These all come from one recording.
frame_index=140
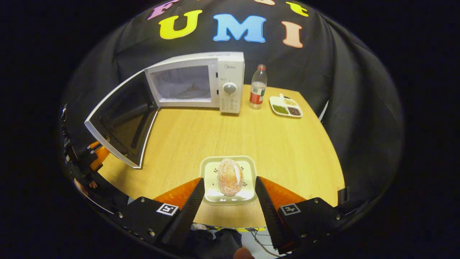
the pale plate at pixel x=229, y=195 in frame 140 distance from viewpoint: 21.9 cm
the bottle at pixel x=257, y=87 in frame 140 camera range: 40.8 cm
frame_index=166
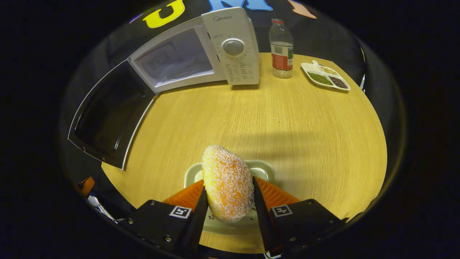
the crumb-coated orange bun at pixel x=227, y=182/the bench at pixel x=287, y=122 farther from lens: The bench
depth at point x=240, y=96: 26.4 cm
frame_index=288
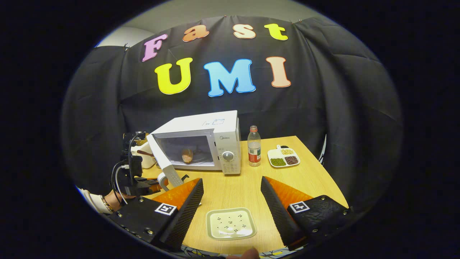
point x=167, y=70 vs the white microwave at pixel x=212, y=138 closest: The white microwave at pixel x=212, y=138
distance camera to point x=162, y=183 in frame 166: 18.8 cm
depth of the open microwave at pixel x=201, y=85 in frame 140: 45.7 cm
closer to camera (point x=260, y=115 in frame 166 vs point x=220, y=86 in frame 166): Point x=260, y=115 in frame 166
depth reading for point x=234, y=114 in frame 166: 23.8 cm
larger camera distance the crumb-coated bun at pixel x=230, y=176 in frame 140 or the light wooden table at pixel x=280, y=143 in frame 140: The light wooden table
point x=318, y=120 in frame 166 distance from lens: 18.2 cm
